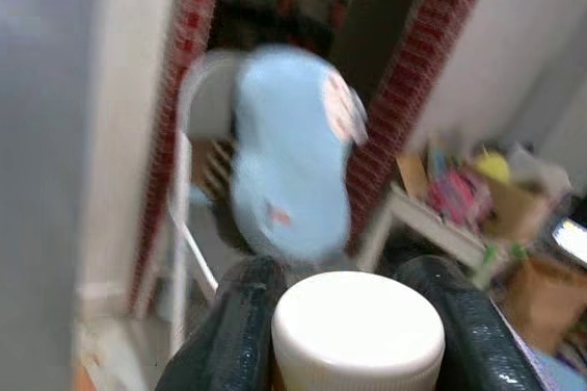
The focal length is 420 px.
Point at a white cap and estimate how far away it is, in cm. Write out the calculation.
Pixel: (358, 338)
Edge pixels: (275, 366), (438, 366)
Apparent span = 438 - 275 = 163 px
Physical span ≈ 2.5 cm
Depth = focal length · physical span / apparent span = 420 · 2.5 / 163 = 6.4 cm
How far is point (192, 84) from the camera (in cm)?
86.9
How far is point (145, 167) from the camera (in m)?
0.975
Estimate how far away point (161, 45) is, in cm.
85.9
